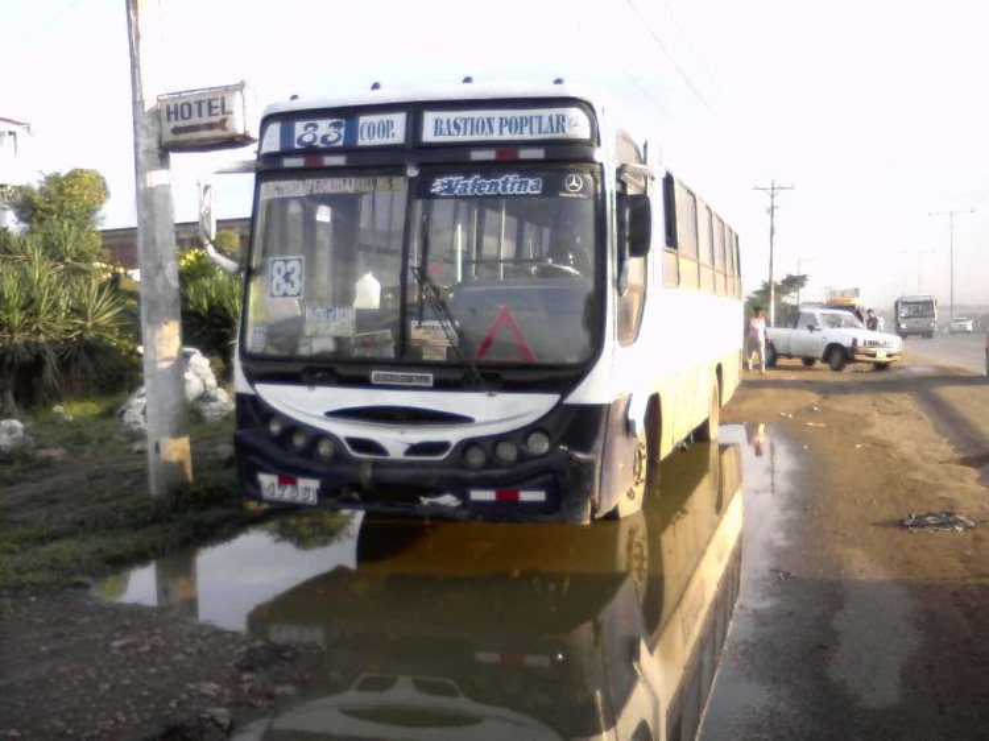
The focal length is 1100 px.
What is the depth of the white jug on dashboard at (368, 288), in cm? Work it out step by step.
Edge pixels: (368, 271), (368, 309)
True span ≈ 24.3 cm
Span in the image = 309 − 271 = 38 px
Distance = focal length × true span ÷ span in the image = 1100 × 24.3 ÷ 38 = 703.4 cm
